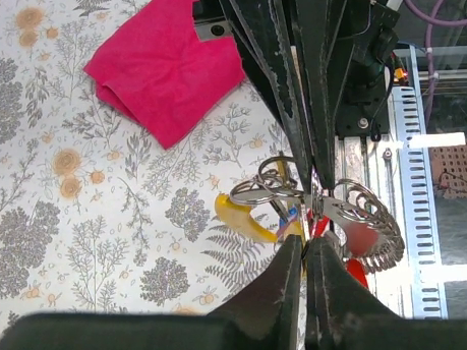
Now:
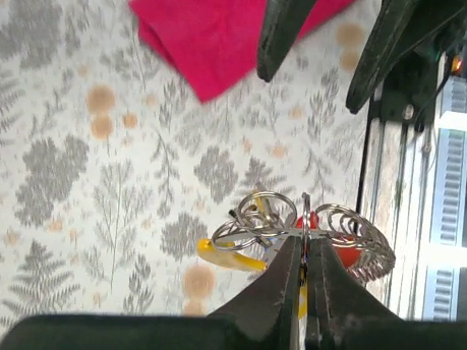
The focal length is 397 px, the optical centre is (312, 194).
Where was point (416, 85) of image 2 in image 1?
[366, 97]
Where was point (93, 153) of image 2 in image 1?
[63, 214]
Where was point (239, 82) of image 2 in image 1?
[199, 123]
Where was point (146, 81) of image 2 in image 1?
[109, 138]
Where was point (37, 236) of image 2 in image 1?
[14, 306]
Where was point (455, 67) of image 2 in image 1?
[400, 76]
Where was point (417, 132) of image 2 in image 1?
[375, 141]
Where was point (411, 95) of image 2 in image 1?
[363, 106]
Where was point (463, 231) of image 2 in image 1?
[438, 227]
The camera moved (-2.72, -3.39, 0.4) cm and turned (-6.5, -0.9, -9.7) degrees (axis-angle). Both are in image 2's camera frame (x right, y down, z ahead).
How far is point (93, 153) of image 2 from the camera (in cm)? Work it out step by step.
Same point in image 1: (63, 214)
Lens distortion: small
Without the rotation = (63, 214) rotated by (6.5, 0.9, 9.7) degrees = (74, 128)
Shift in y = 128 - 153 = -25 px
Pixels from centre = 128 - 194 = -66 px
Depth = (focal length · move down - pixels from centre · move ahead) / shift = (397 · (-3.39) - (-66) · 0.4) / (-25) = (-1345.83 - (-26.4)) / (-25) = -1319.43 / (-25) = 52.8 cm
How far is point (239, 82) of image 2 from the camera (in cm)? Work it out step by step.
Same point in image 1: (199, 123)
Lens distortion: small
Without the rotation = (199, 123) rotated by (6.5, 0.9, 9.7) degrees = (220, 58)
Shift in y = 58 - 82 = -24 px
Pixels from centre = 58 - 194 = -136 px
Depth = (focal length · move down - pixels from centre · move ahead) / shift = (397 · (-3.39) - (-136) · 0.4) / (-24) = (-1345.83 - (-54.4)) / (-24) = -1291.43 / (-24) = 53.8 cm
